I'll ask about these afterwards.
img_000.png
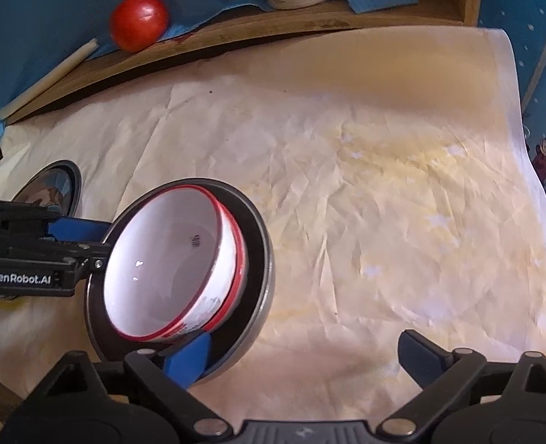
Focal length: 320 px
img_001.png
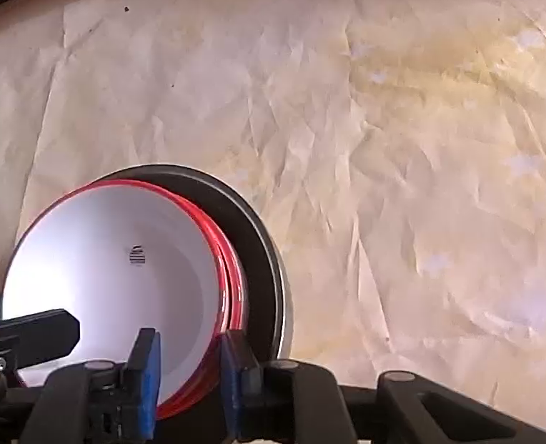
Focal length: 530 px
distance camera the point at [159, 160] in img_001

Around 27.2 centimetres.

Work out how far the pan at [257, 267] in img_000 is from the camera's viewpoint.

Around 16.1 centimetres.

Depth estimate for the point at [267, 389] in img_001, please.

Close to 10.4 centimetres.

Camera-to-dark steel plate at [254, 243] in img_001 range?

The dark steel plate at [254, 243] in img_001 sits about 16.7 centimetres away.

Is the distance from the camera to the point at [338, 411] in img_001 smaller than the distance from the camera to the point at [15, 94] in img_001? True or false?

true

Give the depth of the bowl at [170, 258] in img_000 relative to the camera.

It's about 17.4 centimetres away.

